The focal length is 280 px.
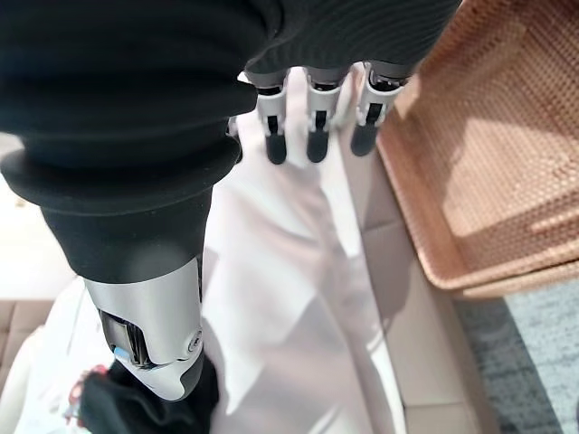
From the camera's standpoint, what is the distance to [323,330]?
37.6cm

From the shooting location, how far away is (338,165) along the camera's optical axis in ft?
1.688

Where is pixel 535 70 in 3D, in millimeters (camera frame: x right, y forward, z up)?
(363, 398, 227)

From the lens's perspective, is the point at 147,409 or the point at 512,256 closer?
the point at 147,409

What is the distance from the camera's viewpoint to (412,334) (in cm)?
37.3

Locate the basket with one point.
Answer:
(488, 163)

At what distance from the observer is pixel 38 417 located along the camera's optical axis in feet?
1.342

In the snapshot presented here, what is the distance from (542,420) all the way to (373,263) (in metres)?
0.325

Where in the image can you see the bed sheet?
(298,272)

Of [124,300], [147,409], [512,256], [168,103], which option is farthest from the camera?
[512,256]

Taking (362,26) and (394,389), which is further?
(394,389)

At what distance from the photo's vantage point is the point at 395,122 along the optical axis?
1.812ft

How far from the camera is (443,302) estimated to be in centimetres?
40.7

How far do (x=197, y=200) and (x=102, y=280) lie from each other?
0.029m

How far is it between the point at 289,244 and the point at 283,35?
0.357 meters

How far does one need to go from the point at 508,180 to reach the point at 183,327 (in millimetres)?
487

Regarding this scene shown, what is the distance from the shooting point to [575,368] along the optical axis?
0.388m

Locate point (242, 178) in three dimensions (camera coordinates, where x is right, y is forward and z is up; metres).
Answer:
(-0.053, 0.456, 0.084)

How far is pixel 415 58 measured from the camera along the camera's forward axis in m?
0.095
